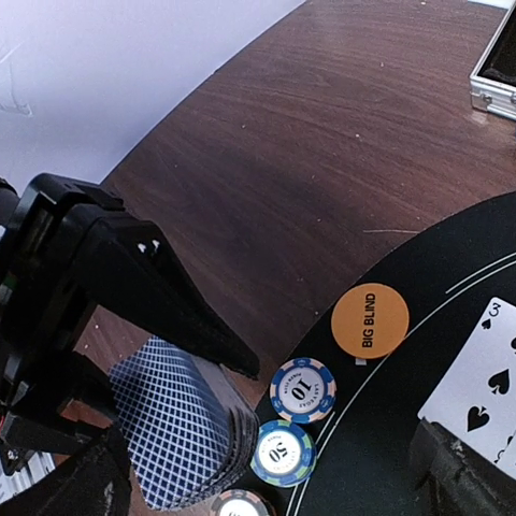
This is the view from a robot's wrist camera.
remaining TCP advance to the card seen at (482, 398)?
A. 43.7 centimeters
B. 5.9 centimeters
C. 11.5 centimeters
D. 22.4 centimeters
B
What's the left-right separation from the fingertips to the card seen at (482, 398)?
A. left by 11.7 centimeters
B. right by 11.7 centimeters
B
